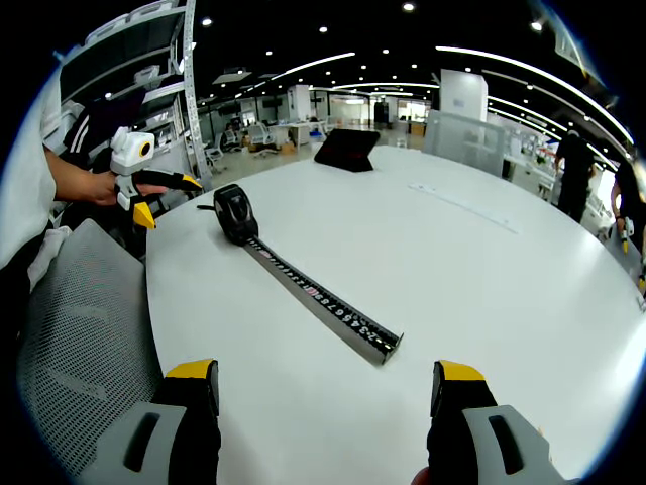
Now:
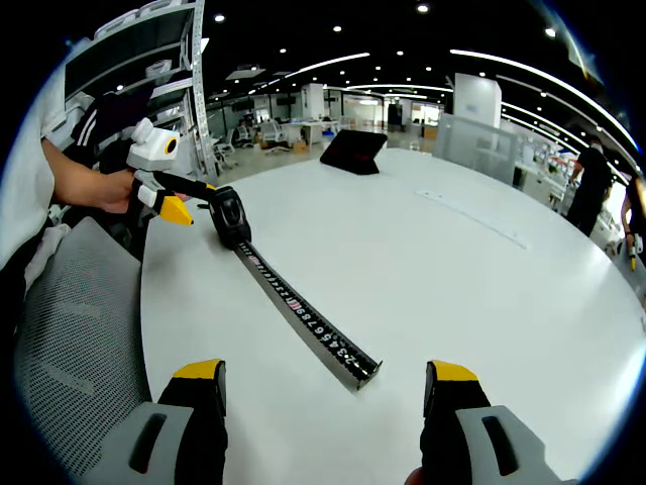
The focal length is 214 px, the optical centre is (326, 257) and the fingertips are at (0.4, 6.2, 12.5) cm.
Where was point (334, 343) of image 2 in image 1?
[355, 322]
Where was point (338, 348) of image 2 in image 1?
[359, 327]
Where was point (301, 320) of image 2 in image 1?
[320, 305]
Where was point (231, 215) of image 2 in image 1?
[240, 211]
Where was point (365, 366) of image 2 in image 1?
[386, 340]
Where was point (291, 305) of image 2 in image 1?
[309, 292]
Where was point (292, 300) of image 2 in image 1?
[309, 287]
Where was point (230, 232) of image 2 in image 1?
[238, 229]
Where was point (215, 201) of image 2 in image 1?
[221, 199]
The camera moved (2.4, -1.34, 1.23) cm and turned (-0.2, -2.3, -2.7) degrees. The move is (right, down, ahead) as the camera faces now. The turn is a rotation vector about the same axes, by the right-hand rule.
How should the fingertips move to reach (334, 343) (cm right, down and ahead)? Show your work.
Same point in image 1: (355, 322)
Lens distortion: small
With the camera's turn undone = (355, 322) rotated by (0.2, 2.3, 2.7) degrees = (361, 323)
Parallax in x = 361 - 334 = 27 px
Pixels from centre = 361 - 326 = 35 px
Depth = (focal length * move right - pixels from centre * move ahead) / parallax = (214 * 2.4 - 35 * 1.23) / 27 = (513.6 - 43.05) / 27 = 470.55 / 27 = 17.4 cm
Right of the camera: about 0.7 cm
Down from the camera: about 7.4 cm
Offset = (right, down, depth) - fingertips = (0.7, 7.4, 17.4) - (0.4, 6.2, 12.5) = (0.3, 1.2, 4.9) cm
Is that point where the fingertips would close? no
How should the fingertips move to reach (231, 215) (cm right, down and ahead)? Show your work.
Same point in image 1: (240, 211)
Lens distortion: small
With the camera's turn undone = (240, 211) rotated by (0.2, 2.3, 2.7) degrees = (252, 207)
Parallax in x = 252 - 231 = 21 px
Pixels from centre = 252 - 326 = -74 px
Depth = (focal length * move right - pixels from centre * move ahead) / parallax = (214 * 2.4 - (-74) * 1.23) / 21 = (513.6 - (-91.02)) / 21 = 604.62 / 21 = 28.8 cm
Right of the camera: about -13.8 cm
Down from the camera: about -6.1 cm
Offset = (right, down, depth) - fingertips = (-13.8, -6.1, 28.8) - (0.4, 6.2, 12.5) = (-14.2, -12.3, 16.3) cm
Is that point where the fingertips would close? no
